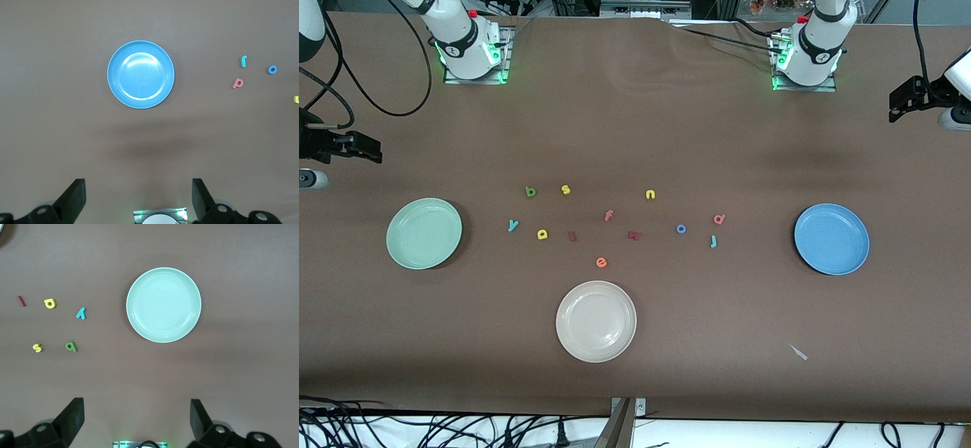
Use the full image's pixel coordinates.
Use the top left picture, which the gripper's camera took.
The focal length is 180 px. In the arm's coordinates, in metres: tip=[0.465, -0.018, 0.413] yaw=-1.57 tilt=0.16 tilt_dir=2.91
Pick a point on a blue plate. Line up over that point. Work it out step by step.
Blue plate: pixel (140, 75)
Spot straight below the gripper: (152, 102)
Offset right in the picture ≈ -0.034 m
Offset up in the picture ≈ 0.083 m
Picture right, in the arm's axes = (cos(yaw), sin(yaw)) = (cos(-1.57), sin(-1.57)) = (0.001, -1.000)
Picture up, in the arm's axes = (-sin(yaw), cos(yaw)) = (1.000, 0.001)
Move = offset right × picture right + offset up × picture up = -0.034 × (0.001, -1.000) + 0.083 × (1.000, 0.001) = (0.083, 0.034) m
Target = tip + move = (0.465, -0.018) + (0.083, 0.034) = (0.548, 0.016) m
Length of the move = √(0.083² + 0.034²) = 0.090 m
Lined up before the move (within 0.02 m)? 0.090 ≥ 0.02, so no
